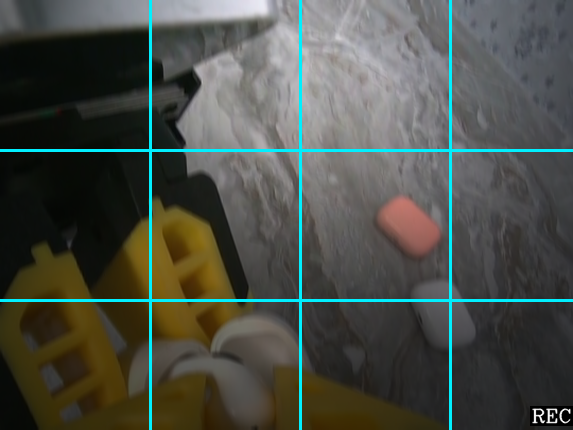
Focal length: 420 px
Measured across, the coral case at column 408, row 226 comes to 2.3 inches.
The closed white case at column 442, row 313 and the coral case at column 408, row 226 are 3.4 inches apart.
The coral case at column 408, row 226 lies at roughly 15.4 inches from the camera.
